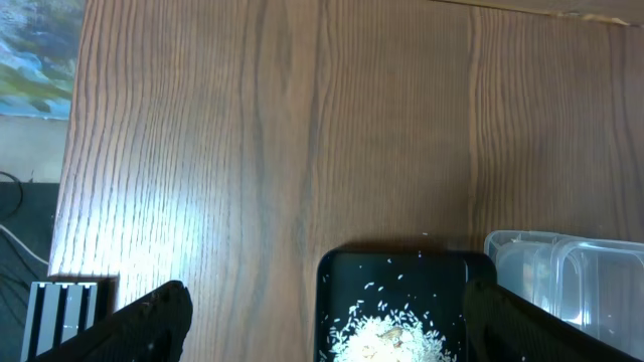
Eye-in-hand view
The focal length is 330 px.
Query: How far is the black tray seen at 437,273 beyond where the jaws currently end, along the gripper axis? Use centimeters. Tell me briefly.
Result: About 22 cm along the axis.
Query: Left of the end effector or right of it, where's the black tray seen at 437,273? Answer in a sentence.
Result: It's right for the black tray seen at 437,273.
